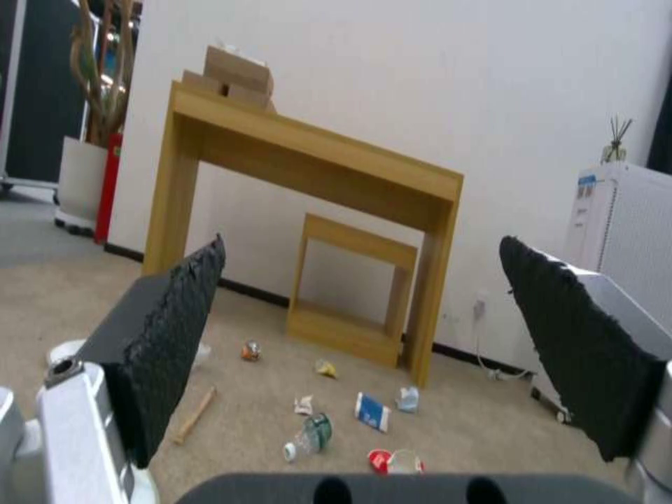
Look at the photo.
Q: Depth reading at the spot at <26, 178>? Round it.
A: 2.7 metres
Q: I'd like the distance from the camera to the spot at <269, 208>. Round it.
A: 2.2 metres
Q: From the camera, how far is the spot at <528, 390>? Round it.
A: 2.1 metres
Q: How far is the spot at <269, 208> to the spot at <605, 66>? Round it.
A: 2.3 metres
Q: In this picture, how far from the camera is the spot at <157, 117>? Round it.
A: 2.1 metres
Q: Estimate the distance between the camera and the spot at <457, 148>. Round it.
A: 2.2 metres
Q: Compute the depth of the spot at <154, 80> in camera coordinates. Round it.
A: 2.1 metres
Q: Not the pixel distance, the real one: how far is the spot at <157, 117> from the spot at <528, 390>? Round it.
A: 2.7 metres
